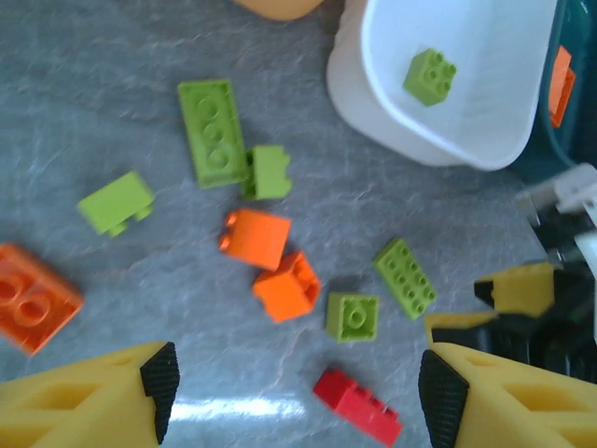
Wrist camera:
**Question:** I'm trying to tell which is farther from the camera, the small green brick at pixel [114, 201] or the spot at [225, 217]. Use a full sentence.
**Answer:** When the small green brick at pixel [114, 201] and the spot at [225, 217] are compared by camera distance, the farther is the spot at [225, 217].

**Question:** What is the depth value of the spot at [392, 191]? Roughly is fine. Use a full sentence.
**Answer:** From where the picture was taken, the spot at [392, 191] is about 30 centimetres away.

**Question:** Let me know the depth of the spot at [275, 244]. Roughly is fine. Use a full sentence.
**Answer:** Along the camera's viewing axis, the spot at [275, 244] is 23 centimetres out.

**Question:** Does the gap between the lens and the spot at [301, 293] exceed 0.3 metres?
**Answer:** No

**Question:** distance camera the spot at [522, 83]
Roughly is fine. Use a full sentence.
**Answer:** The spot at [522, 83] lies at roughly 29 centimetres from the camera.

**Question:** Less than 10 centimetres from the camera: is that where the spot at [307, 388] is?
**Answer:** No

